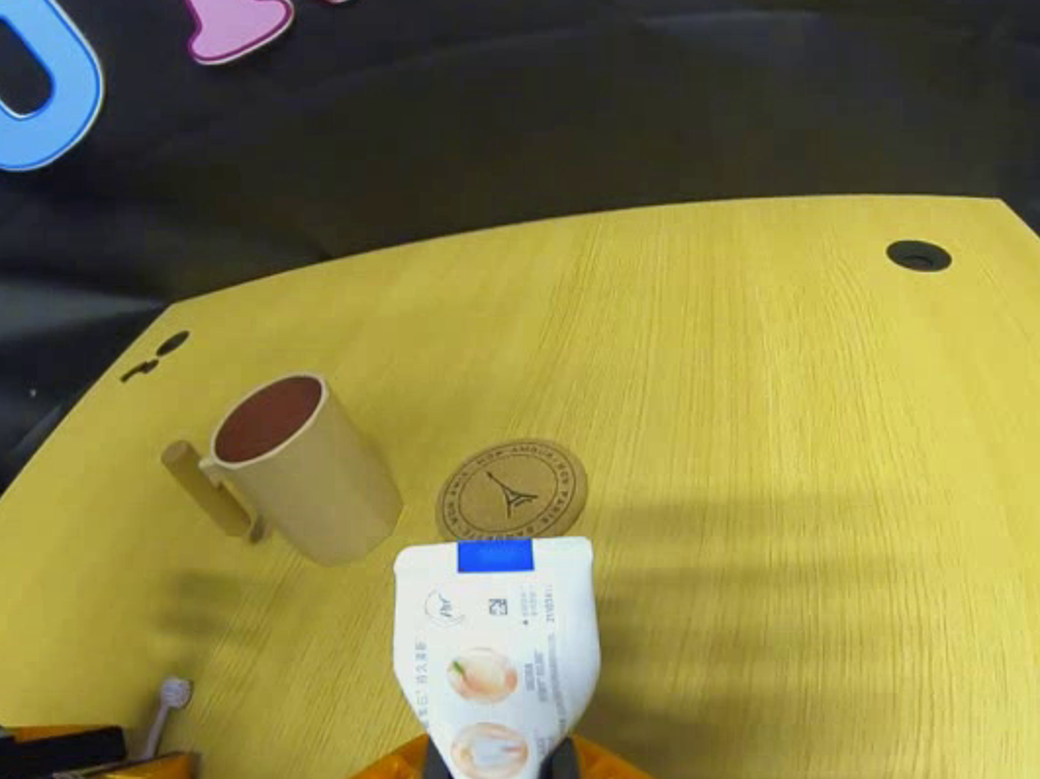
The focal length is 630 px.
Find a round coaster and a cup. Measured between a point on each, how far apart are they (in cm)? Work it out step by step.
Round coaster: at (514, 500), depth ≈ 36.7 cm
Cup: at (296, 480), depth ≈ 32.8 cm
Difference in the image plane ≈ 11.9 cm
Depth difference = 36.7 − 32.8 = 3.9 cm
Straight-line distance = √(difference in the image plane² + depth difference²) = √(11.9² + 3.9²) = 12.5 cm
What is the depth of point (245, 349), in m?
0.660
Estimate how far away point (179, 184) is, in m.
0.600
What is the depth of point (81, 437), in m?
0.671
